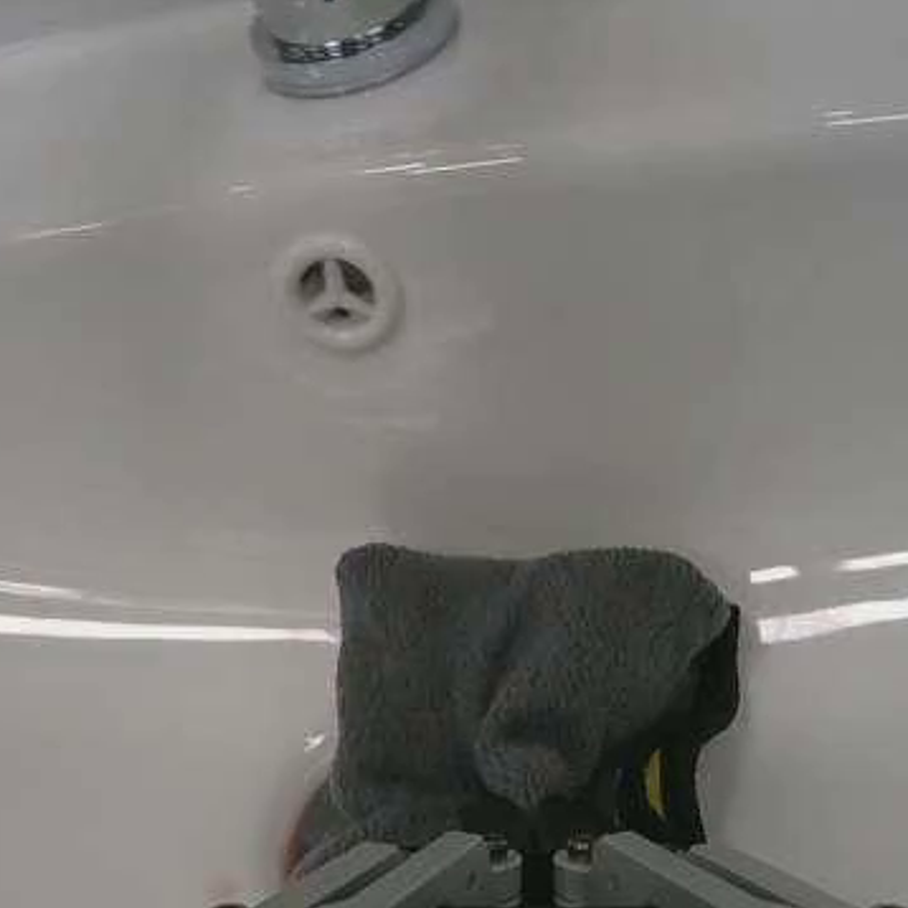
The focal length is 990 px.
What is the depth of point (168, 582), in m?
0.277
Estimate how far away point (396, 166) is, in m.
0.206
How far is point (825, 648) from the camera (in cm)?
23.8
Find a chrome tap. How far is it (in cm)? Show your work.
Position in the image: (348, 29)
Endpoints: (252, 38), (450, 38)
Apparent size = 450 - 252 = 198 px
Actual size ~ 4.6 cm
Distance from the camera = focal length * actual size / apparent size = 990 * 4.6 / 198 = 23.0 cm
